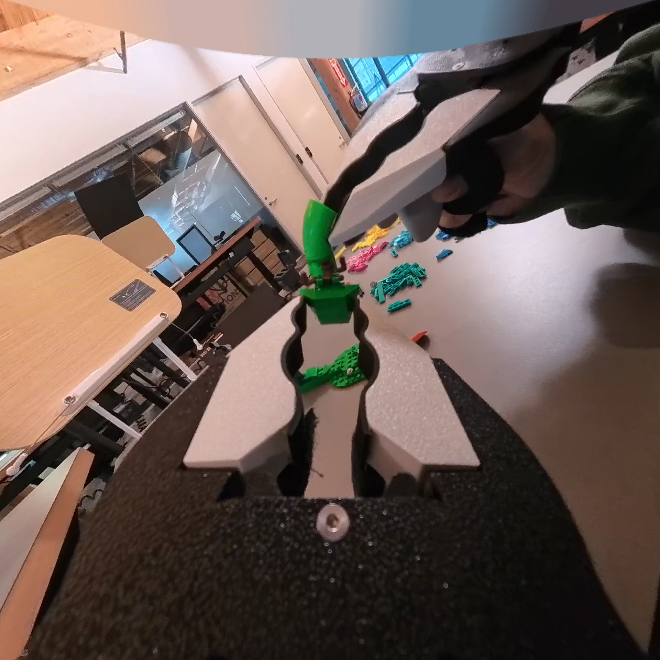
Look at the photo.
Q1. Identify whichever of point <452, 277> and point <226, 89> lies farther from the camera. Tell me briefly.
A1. It would be point <226, 89>.

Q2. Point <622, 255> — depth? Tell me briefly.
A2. It's about 0.22m away.

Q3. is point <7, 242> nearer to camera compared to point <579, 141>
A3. No

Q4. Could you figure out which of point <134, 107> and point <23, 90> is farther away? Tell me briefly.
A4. Point <134, 107>, I'd say.

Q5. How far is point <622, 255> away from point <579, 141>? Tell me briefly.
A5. Looks like 0.11m.

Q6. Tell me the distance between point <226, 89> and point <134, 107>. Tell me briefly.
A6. I'd say 1.25m.

